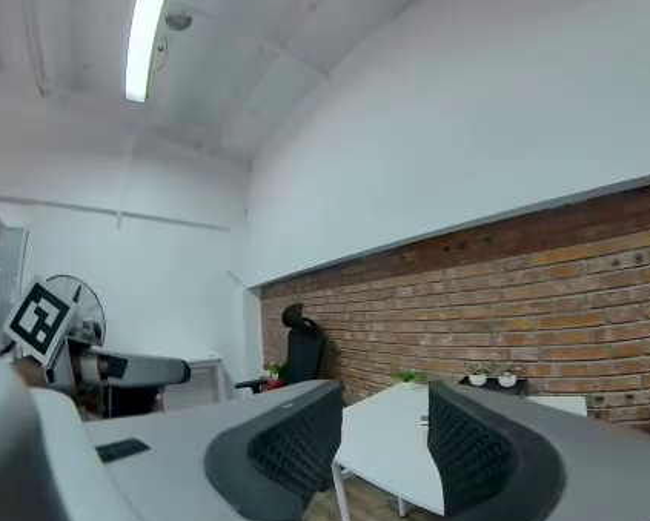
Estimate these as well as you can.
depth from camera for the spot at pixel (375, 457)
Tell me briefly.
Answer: About 0.52m.
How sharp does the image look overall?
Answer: Slightly soft and low-resolution
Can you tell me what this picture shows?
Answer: It shows a room with white tables, a black high-backed chair, a fan and small potted plants near a brick wall, with dark gripper fingers in the foreground.
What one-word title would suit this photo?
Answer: Office
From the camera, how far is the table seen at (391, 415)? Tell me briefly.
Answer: About 0.77m.
